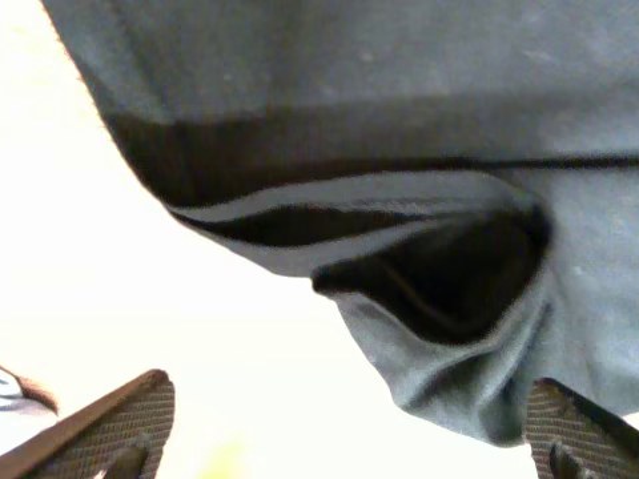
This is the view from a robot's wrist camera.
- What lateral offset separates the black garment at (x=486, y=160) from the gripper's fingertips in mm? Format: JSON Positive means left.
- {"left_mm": -41}
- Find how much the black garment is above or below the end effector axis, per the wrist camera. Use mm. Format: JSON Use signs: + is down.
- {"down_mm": -37}
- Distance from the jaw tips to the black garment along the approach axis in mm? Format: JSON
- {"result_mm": 56}
